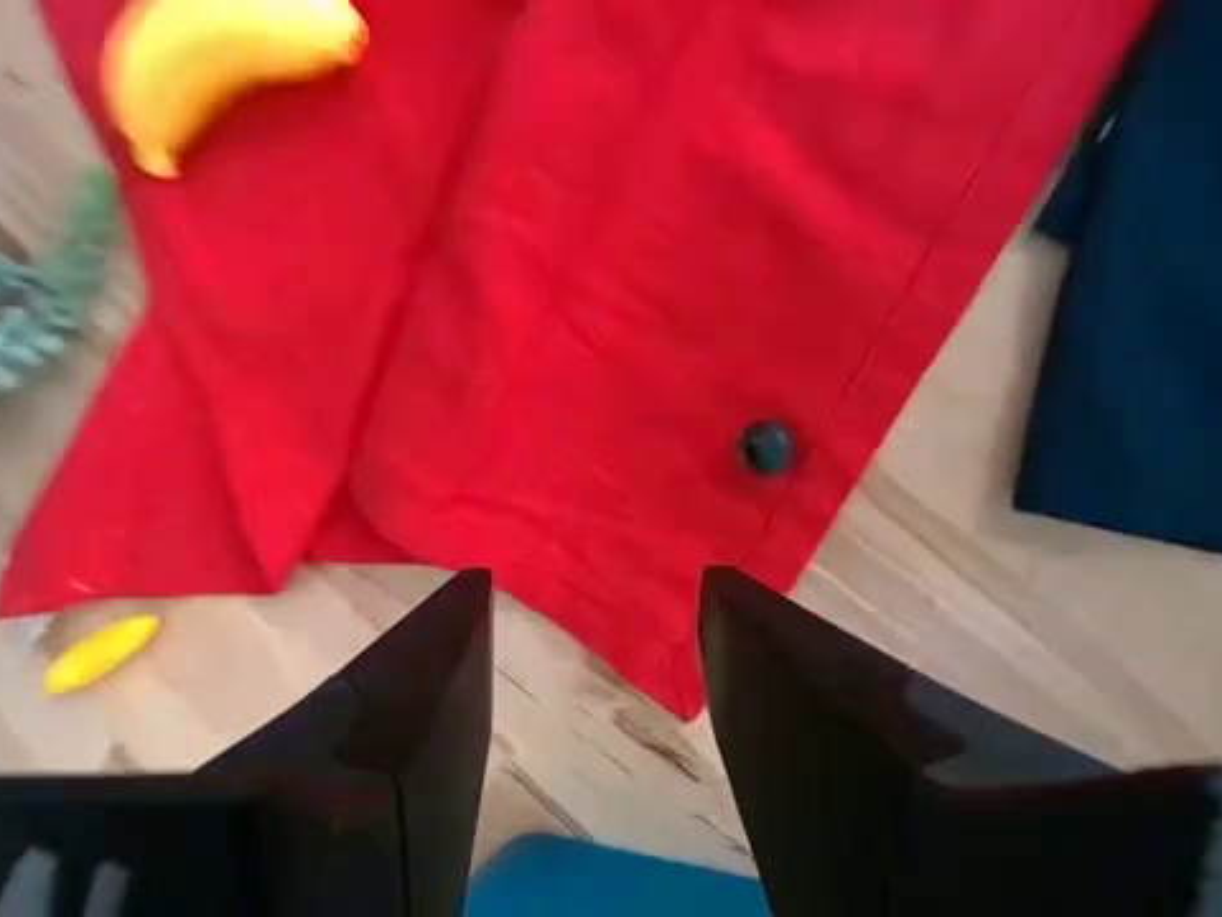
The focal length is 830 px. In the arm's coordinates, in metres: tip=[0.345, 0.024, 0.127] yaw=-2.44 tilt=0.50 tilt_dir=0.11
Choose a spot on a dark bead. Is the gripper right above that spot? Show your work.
Dark bead: pixel (767, 452)
Going straight down, the gripper lands at: (763, 491)
Offset right in the picture: about 0.002 m
Offset up in the picture: about 0.010 m
Picture right, in the arm's axes = (cos(yaw), sin(yaw)) = (cos(-2.44), sin(-2.44)) = (-0.764, -0.645)
Picture up, in the arm's axes = (-sin(yaw), cos(yaw)) = (0.645, -0.764)
Move = offset right * picture right + offset up * picture up = 0.002 * (-0.764, -0.645) + 0.010 * (0.645, -0.764) = (0.005, -0.009) m
Target = tip + move = (0.345, 0.024) + (0.005, -0.009) = (0.350, 0.015) m
Distance to move = sqrt(0.005^2 + (-0.009)^2) = 0.010 m
Lined up (within 0.02 m)? 0.010 < 0.02, so yes
